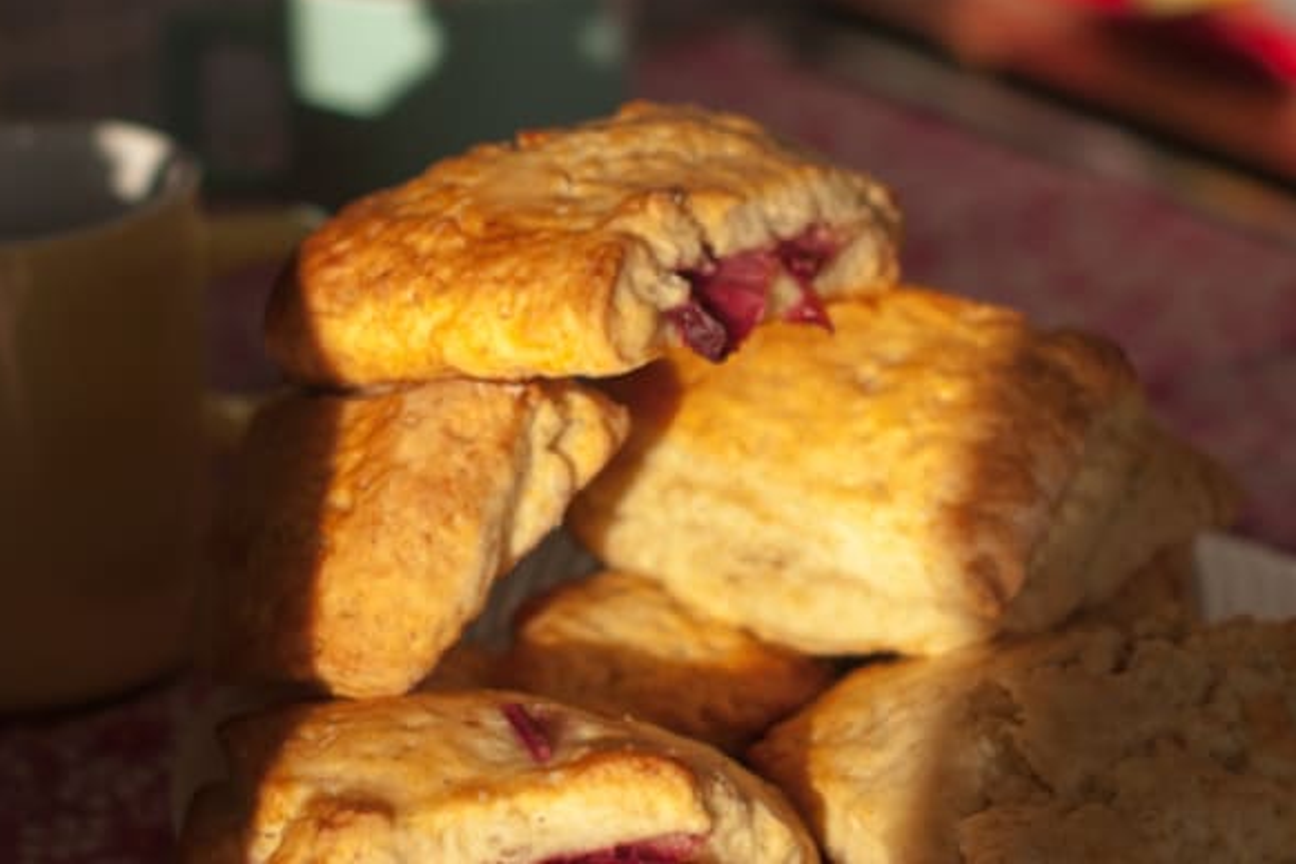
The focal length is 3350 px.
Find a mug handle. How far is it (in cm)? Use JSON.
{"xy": [234, 254], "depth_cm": 56.3}
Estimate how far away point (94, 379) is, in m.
0.515
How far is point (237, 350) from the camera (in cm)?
67.0
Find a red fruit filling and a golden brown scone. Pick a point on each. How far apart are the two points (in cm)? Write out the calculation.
Red fruit filling: pixel (749, 292), depth ≈ 46.3 cm
Golden brown scone: pixel (896, 475), depth ≈ 47.0 cm
Offset in the image plane ≈ 3.3 cm
Depth offset = 47.0 - 46.3 = 0.7 cm
Distance = sqrt(offset in the image plane^2 + depth offset^2) = sqrt(3.3^2 + 0.7^2) = 3.4 cm
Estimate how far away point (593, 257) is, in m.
0.445
